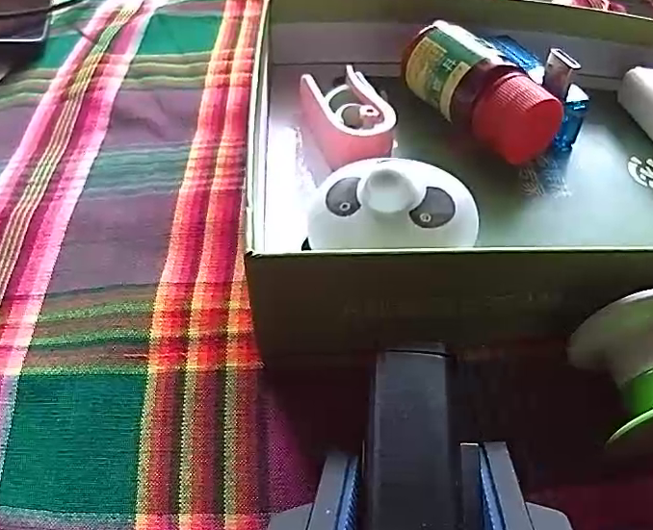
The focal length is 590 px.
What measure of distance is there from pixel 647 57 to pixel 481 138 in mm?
118

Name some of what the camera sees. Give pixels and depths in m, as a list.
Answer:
- long black bar (411, 483): 0.097 m
- green box (510, 305): 0.132 m

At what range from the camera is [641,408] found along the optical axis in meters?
0.11

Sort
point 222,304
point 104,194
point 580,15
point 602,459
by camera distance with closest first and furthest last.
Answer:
point 602,459
point 222,304
point 104,194
point 580,15

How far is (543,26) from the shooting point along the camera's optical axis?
22.7cm

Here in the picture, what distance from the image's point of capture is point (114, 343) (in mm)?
148

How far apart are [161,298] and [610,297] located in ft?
0.38

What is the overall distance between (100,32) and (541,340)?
0.25 m

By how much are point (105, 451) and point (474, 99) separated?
152 mm

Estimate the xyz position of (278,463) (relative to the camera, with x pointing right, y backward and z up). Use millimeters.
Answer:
(-11, -127, -44)

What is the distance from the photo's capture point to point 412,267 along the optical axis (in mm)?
121

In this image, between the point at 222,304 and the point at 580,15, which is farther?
the point at 580,15

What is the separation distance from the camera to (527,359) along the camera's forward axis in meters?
0.14

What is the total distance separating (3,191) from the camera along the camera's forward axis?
190mm

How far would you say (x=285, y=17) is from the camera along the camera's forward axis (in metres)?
0.22

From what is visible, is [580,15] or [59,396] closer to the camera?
[59,396]

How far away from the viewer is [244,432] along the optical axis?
13.2 centimetres

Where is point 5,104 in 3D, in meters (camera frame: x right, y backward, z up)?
(-0.144, -0.229, 0.072)
